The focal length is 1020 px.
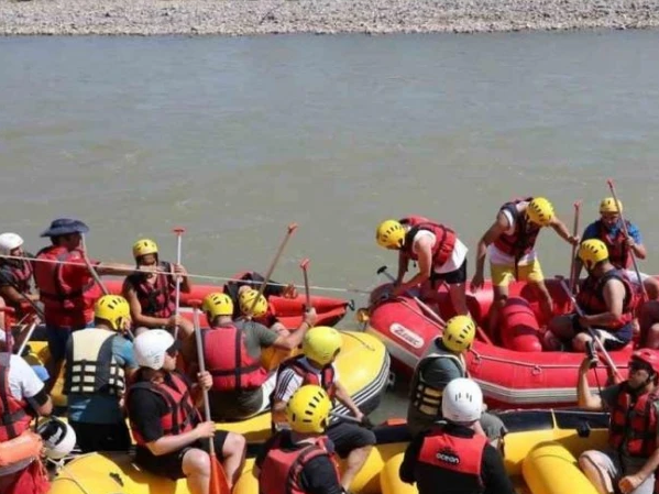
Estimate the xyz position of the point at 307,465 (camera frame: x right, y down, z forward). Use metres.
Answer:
(-0.08, 0.82, 3.79)

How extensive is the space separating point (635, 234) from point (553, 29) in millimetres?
15080

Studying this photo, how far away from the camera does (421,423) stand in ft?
15.7

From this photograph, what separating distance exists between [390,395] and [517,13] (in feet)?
55.3

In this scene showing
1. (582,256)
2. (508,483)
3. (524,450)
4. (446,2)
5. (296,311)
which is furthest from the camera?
(446,2)

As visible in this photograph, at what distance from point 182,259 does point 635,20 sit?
1405 cm

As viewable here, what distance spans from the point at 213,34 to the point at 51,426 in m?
18.6

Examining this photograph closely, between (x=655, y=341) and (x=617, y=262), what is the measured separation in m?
0.62

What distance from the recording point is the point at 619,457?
470 cm

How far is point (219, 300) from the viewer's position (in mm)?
5326

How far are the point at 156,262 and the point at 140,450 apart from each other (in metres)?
1.71

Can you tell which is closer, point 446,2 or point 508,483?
point 508,483

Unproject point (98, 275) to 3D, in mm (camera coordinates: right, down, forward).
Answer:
(-1450, 182, 6507)

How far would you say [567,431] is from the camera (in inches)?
197

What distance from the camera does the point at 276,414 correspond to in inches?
187

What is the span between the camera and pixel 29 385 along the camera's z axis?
13.3 ft

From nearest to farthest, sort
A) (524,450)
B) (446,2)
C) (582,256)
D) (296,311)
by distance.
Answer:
(524,450) < (582,256) < (296,311) < (446,2)

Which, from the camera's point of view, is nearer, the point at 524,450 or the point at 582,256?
the point at 524,450

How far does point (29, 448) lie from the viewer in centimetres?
412

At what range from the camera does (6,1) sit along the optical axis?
91.9ft

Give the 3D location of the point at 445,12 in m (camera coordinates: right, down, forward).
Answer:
(2.59, -5.24, 22.72)

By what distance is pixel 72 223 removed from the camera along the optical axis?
20.1 feet
